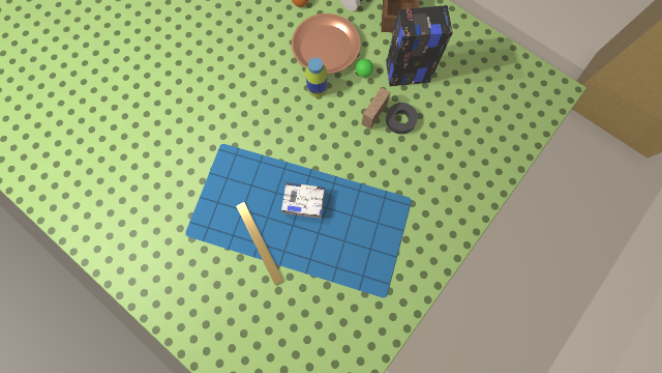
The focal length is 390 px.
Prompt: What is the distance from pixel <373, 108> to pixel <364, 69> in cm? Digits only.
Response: 11

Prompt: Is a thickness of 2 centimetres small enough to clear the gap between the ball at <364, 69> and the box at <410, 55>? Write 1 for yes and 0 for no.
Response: 1

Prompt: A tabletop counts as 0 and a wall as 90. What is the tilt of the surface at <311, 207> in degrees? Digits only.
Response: 0

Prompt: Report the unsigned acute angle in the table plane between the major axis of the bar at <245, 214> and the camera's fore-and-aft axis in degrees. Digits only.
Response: 26

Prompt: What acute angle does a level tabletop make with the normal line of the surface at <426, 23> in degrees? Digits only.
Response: 90

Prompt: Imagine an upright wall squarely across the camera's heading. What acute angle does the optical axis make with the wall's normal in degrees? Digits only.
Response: 75

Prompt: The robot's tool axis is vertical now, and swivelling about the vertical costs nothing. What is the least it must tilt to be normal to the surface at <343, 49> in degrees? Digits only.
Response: 0

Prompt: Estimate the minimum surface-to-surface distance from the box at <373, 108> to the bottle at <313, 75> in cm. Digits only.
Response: 11

